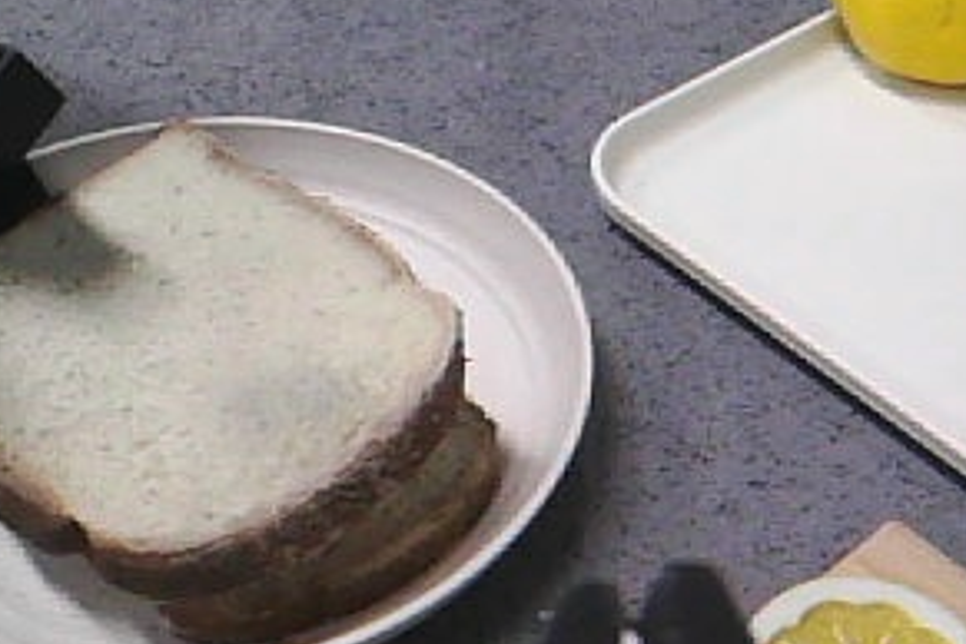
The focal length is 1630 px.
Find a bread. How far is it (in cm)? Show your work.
Location: (184, 376)
Edges: (52, 551), (329, 207)
Size in the image = √((329 − 52)² + (551 − 207)²) = 442 px
Actual size ≈ 10.7 cm
Distance = focal length × actual size / size in the image = 1630 × 10.7 / 442 = 39.5 cm
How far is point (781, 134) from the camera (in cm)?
54.4
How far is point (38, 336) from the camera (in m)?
0.40
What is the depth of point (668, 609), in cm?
10.6
